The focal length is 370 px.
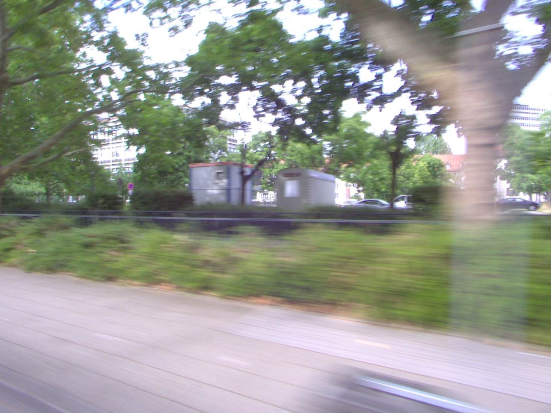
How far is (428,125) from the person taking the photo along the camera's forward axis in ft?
51.3

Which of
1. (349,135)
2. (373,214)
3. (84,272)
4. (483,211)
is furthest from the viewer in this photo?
(349,135)

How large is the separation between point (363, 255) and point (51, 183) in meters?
25.4

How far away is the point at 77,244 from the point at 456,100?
21.8ft

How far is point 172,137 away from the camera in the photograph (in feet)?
59.9

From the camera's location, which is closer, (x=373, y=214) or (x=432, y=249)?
(x=432, y=249)

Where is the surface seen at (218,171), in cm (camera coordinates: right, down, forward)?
(-338, -200, 2151)

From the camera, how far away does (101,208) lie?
716 inches

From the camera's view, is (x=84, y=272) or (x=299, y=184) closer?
(x=84, y=272)

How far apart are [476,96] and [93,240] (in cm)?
668

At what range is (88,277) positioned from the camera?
6.51 metres

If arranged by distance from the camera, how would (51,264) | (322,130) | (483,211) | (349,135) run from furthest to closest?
(349,135)
(322,130)
(51,264)
(483,211)

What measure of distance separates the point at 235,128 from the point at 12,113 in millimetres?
10142

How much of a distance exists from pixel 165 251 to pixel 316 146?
16.4 meters

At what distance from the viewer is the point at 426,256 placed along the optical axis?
13.0 feet

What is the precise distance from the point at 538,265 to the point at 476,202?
891 millimetres

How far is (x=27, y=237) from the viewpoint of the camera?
8.25m

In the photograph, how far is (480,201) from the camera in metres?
4.09

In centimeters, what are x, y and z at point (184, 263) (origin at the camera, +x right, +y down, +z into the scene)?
(-137, 83, 554)

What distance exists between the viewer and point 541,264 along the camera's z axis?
3411mm

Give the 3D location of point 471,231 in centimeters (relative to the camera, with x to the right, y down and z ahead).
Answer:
(213, 26, 408)

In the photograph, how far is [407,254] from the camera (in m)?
3.85

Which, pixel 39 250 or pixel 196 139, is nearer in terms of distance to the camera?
pixel 39 250
